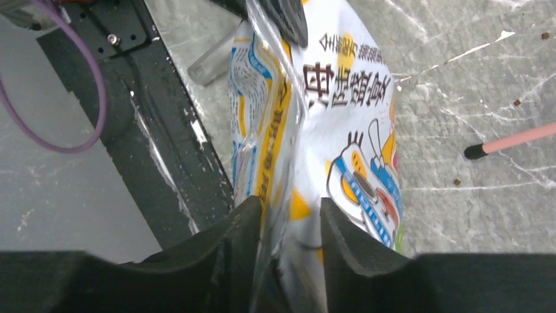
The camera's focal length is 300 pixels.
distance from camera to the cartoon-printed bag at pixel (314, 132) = 15.2 cm
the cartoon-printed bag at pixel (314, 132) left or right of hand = Right
